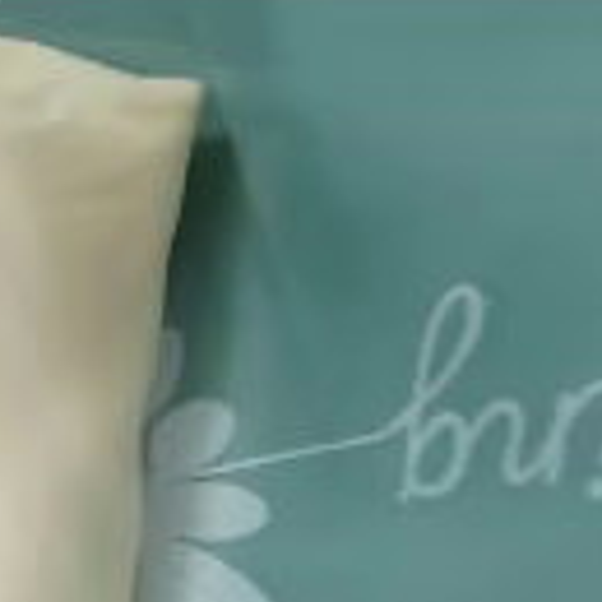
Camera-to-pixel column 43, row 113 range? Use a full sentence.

From where the picture was taken, pixel column 43, row 113 is about 22.7 cm away.

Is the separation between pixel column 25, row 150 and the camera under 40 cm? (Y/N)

Y.

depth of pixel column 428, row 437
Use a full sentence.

Seen from the camera, pixel column 428, row 437 lies at a depth of 21.1 cm.

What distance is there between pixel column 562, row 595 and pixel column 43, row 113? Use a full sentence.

Measured point to point, pixel column 562, row 595 and pixel column 43, row 113 are 14.3 cm apart.

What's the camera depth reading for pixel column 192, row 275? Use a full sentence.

Pixel column 192, row 275 is at a depth of 23.4 cm.

